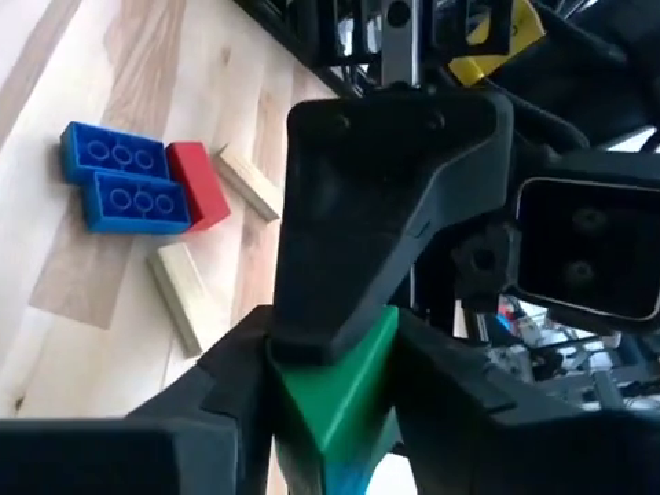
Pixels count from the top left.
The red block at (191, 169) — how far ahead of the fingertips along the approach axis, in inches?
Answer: 8.8 inches
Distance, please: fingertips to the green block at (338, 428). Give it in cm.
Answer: 4.1 centimetres
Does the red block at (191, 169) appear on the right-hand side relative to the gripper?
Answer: no
